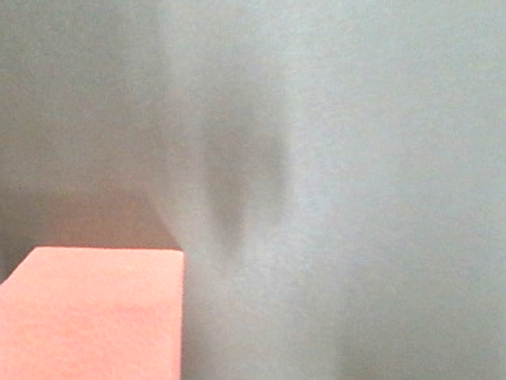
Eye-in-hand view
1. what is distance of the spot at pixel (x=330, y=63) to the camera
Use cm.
22
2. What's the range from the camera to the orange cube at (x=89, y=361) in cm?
16
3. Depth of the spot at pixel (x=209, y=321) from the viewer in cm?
24
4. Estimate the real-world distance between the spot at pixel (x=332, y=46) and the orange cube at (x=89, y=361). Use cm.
14
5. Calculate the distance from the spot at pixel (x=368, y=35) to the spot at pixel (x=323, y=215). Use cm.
7
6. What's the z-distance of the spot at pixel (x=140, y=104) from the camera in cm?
22
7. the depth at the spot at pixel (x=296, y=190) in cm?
23
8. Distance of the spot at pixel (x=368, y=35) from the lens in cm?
22
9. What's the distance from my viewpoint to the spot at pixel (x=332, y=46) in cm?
22
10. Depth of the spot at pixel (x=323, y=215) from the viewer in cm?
23
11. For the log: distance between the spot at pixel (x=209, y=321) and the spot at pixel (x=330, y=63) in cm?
11
